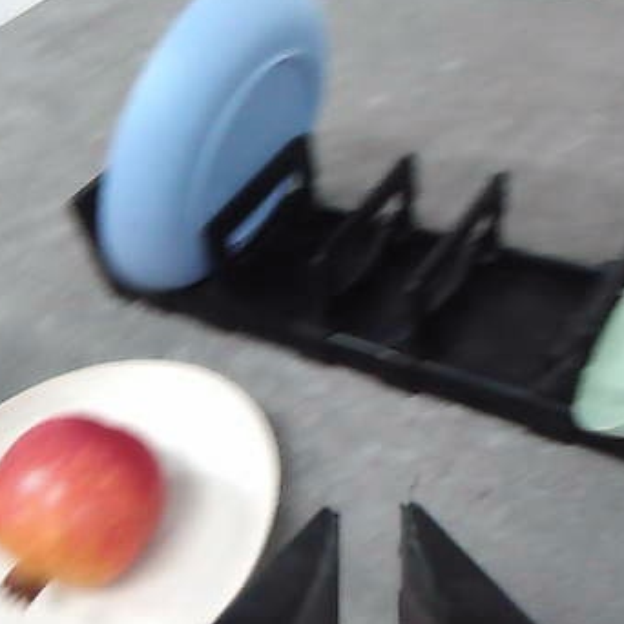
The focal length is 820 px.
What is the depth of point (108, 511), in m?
0.367
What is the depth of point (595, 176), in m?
0.576
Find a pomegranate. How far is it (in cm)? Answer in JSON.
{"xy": [77, 502], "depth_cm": 36.3}
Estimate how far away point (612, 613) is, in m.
0.355
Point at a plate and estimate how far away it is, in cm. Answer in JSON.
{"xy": [216, 429], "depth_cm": 44.4}
